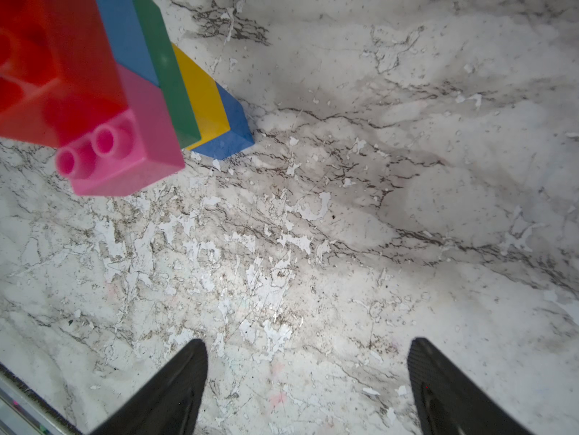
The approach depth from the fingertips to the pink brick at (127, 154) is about 0.009 meters.
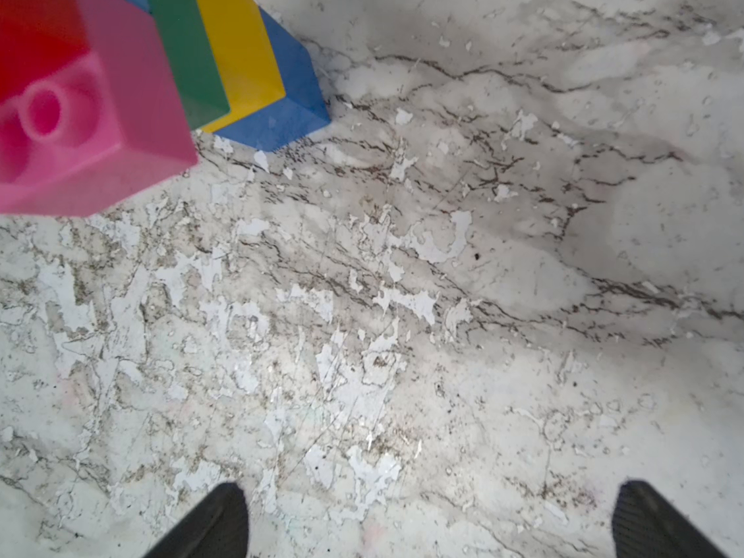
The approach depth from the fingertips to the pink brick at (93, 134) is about 0.005 meters.
